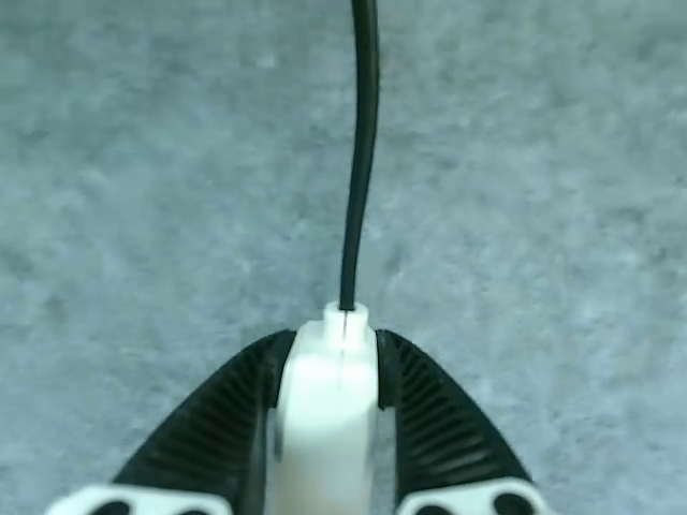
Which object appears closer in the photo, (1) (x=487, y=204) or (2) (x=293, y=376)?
(2) (x=293, y=376)

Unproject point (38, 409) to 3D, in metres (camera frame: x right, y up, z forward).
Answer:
(-0.103, -0.049, 0.158)

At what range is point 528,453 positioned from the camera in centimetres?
15.6

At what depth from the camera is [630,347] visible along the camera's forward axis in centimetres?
14.4

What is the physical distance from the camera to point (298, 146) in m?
0.13

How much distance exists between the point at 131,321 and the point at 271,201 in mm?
58

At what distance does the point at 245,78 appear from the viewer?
126 mm

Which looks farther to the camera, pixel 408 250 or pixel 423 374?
pixel 408 250

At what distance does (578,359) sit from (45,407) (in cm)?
16.9

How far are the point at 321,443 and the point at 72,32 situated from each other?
0.395 feet

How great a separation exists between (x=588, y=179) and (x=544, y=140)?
0.02 metres

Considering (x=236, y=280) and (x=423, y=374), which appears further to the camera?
(x=236, y=280)

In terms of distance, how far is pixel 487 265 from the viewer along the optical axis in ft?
0.45

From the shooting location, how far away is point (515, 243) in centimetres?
13.6

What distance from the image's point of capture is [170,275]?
14.2 cm

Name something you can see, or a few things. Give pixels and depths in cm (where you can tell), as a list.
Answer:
- white plug (326, 428): 10.9 cm
- black cord (360, 161)

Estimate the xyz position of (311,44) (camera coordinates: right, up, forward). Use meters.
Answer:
(-0.011, 0.054, 0.123)

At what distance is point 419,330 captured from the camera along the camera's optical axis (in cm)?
14.5
